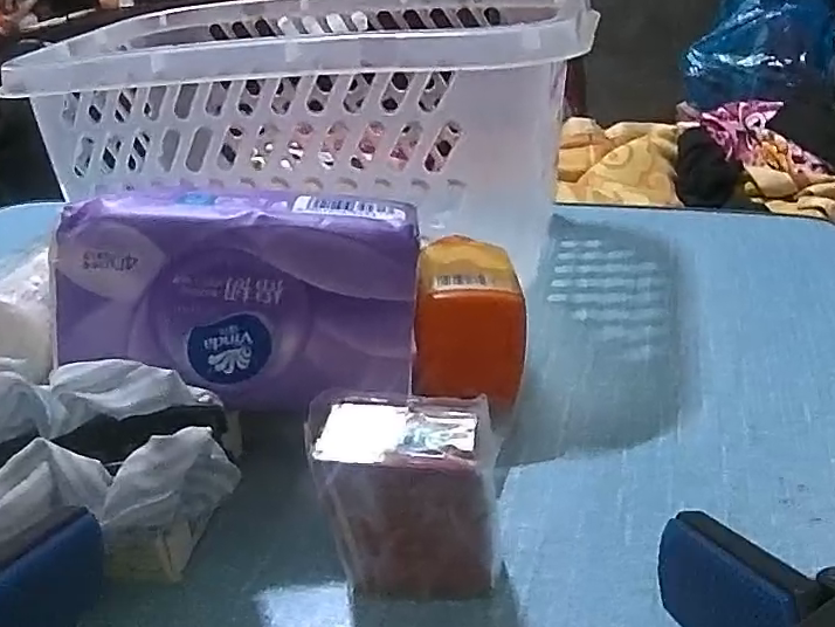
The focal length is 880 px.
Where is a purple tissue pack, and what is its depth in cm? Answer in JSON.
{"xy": [233, 301], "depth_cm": 26.9}
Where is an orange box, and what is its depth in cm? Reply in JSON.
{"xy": [473, 318], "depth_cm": 30.0}
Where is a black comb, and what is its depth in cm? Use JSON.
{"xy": [69, 441], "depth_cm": 22.7}
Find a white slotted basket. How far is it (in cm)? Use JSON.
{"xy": [315, 114], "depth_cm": 36.2}
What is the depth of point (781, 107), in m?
1.243
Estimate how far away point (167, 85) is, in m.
0.359
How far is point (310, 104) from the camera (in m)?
0.359
